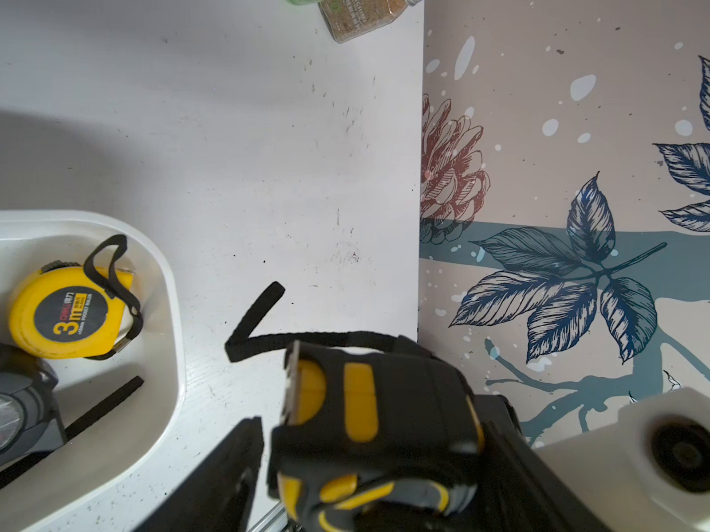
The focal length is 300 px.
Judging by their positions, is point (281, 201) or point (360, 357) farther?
point (281, 201)

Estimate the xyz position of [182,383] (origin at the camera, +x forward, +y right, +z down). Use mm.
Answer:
(221, -121, 78)

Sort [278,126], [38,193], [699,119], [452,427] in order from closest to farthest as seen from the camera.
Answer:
1. [452,427]
2. [38,193]
3. [278,126]
4. [699,119]

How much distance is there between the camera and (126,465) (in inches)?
8.12

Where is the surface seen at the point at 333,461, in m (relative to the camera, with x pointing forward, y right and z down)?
(0.073, -0.005, 0.044)

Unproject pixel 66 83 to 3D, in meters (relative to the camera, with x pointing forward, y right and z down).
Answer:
(0.207, -0.190, -0.113)

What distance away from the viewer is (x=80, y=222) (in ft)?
0.58

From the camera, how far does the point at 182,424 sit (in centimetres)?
29.4

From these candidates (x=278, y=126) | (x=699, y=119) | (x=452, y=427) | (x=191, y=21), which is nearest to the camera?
(x=452, y=427)

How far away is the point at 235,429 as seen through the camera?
0.09 metres

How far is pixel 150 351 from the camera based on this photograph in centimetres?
24.6

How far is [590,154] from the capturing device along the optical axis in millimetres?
436

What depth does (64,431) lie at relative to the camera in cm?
20.5

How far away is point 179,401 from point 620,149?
23.66 inches

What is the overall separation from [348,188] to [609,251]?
418 millimetres

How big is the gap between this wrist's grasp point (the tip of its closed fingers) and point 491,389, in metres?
0.65

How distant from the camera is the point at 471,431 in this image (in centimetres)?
8.1

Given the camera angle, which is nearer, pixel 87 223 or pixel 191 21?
pixel 87 223

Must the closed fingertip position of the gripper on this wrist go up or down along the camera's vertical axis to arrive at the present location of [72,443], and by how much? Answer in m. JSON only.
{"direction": "down", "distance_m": 0.066}

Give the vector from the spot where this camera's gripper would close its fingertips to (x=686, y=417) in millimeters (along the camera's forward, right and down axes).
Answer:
(4, 112, 2)

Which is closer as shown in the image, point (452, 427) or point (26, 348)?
point (452, 427)

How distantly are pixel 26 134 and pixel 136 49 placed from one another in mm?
92

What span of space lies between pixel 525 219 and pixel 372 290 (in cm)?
30.3

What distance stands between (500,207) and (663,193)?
221 mm

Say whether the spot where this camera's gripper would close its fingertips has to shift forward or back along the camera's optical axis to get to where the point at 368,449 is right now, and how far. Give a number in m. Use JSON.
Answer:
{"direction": "back", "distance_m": 0.022}

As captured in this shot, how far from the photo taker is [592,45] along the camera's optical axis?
0.41 metres

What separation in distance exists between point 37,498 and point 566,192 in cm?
64.7
